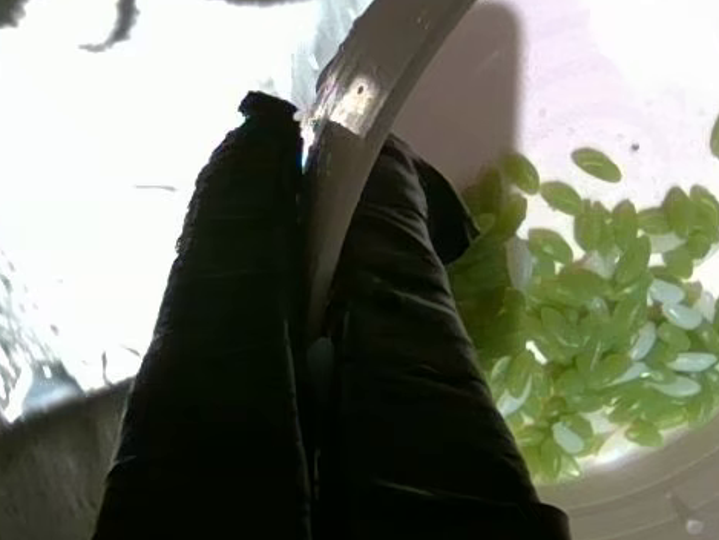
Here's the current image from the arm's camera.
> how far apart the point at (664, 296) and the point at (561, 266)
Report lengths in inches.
Looks like 0.7 in.
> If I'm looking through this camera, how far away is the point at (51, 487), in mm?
Around 457 mm.
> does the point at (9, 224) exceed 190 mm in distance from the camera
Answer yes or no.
Yes.
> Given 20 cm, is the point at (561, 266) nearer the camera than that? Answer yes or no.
Yes.
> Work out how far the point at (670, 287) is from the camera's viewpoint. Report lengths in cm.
About 17.1 cm.
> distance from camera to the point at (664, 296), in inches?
6.7 in from the camera.
